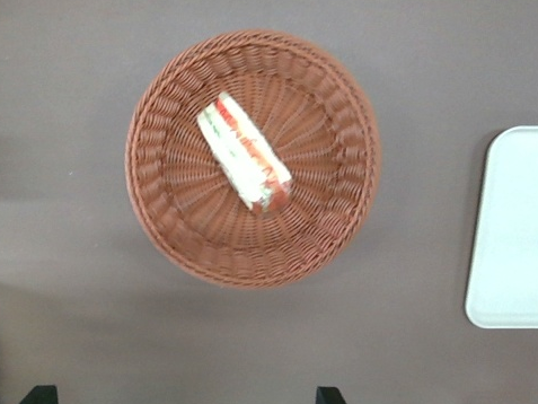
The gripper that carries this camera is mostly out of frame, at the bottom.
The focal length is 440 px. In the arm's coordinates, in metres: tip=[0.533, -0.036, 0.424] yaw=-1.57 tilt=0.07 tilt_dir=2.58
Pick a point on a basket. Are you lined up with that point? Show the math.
Basket: at (301, 97)
Spot straight below the gripper: (222, 222)
Gap right in the image ≈ 0.097 m
Gap up in the image ≈ 0.152 m
Image right, in the arm's axes = (cos(yaw), sin(yaw)) = (cos(-1.57), sin(-1.57)) = (0.001, -1.000)
Image up, in the arm's axes = (-sin(yaw), cos(yaw)) = (1.000, 0.001)
Move = gap right * image right + gap up * image up = 0.097 * (0.001, -1.000) + 0.152 * (1.000, 0.001) = (0.152, -0.097) m
Target = tip + move = (0.533, -0.036) + (0.152, -0.097) = (0.685, -0.133) m
Length of the move = sqrt(0.152^2 + (-0.097)^2) = 0.180 m
Lined up (within 0.02 m)? 0.180 >= 0.02, so no
